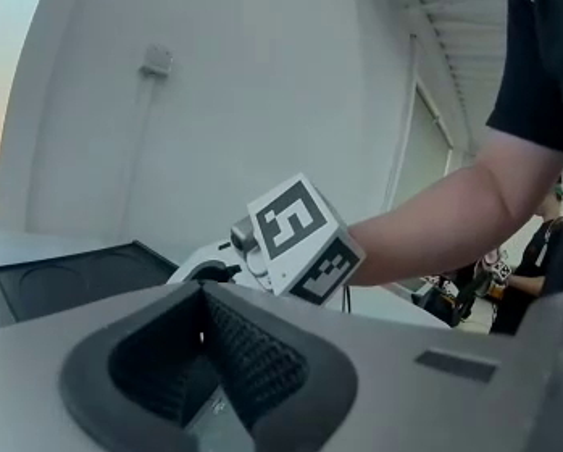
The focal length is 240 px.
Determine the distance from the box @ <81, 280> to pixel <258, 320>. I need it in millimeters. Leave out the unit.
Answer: 296
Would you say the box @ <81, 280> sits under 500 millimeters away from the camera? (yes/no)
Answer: Yes.
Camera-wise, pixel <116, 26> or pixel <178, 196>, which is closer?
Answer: pixel <116, 26>
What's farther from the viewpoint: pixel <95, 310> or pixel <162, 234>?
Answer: pixel <162, 234>
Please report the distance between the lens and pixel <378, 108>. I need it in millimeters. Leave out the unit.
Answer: 1528
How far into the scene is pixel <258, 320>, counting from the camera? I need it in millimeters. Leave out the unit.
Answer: 88
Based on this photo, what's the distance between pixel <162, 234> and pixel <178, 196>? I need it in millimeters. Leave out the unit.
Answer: 147
